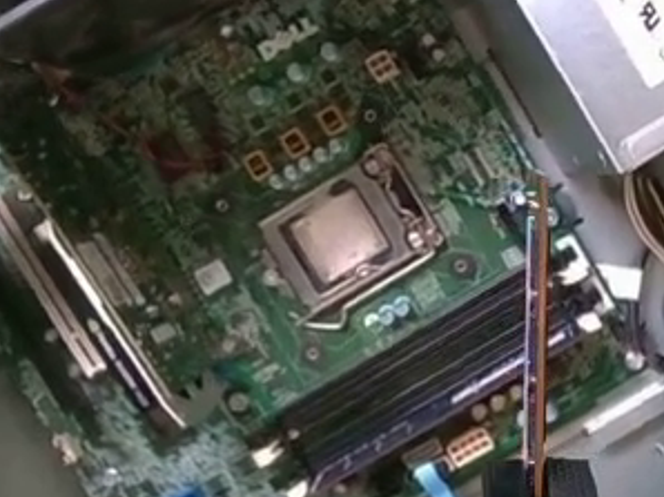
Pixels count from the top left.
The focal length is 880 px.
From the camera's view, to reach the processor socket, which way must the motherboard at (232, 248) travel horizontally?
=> Right.
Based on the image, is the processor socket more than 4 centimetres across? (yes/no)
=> Yes.
